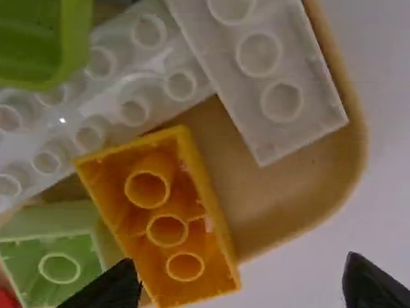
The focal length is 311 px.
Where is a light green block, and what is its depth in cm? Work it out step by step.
Position in the image: (54, 261)
Opposite edges: (6, 273), (102, 227)
Size in pixels = √((102 − 6)² + (273 − 227)²) = 106 px
Actual size ≈ 3.5 cm
Depth = focal length × actual size / size in pixels = 311 × 3.5 / 106 = 10.3 cm
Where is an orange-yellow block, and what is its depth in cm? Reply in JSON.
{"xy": [167, 219], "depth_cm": 10.3}
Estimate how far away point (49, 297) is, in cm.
10.7
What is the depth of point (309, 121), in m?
0.099
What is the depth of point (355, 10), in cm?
10.0
